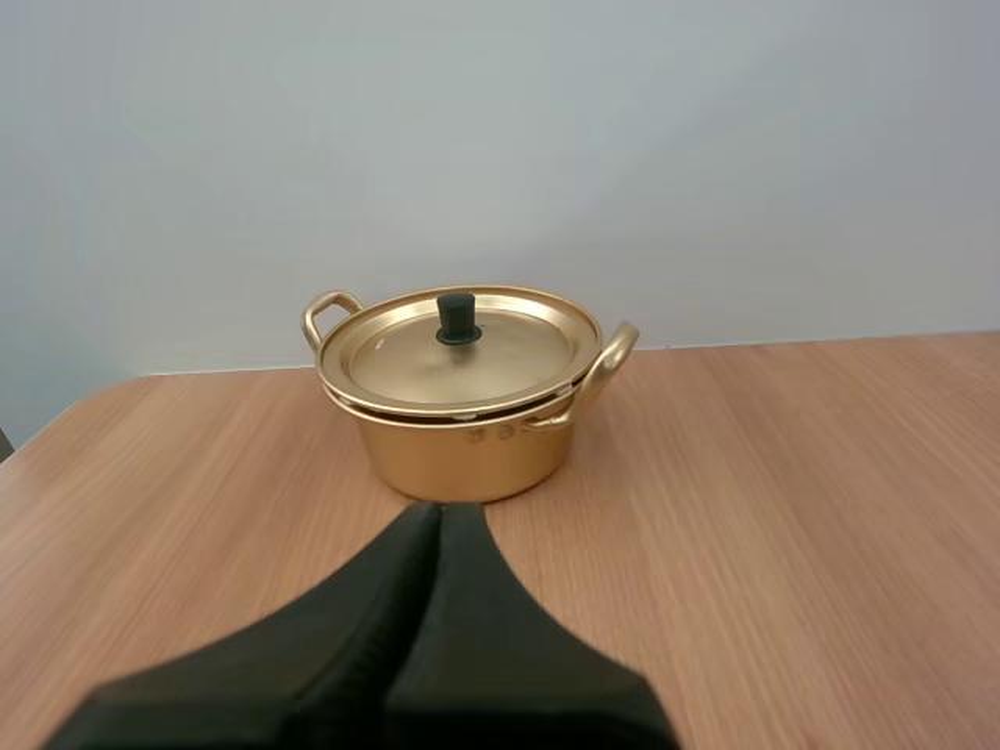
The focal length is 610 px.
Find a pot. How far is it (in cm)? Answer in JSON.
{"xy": [466, 383], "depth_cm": 32.0}
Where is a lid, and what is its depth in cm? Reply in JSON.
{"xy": [457, 352], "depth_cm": 35.2}
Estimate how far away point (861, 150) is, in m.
0.42
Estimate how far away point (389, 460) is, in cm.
33.4
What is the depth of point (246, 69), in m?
0.39
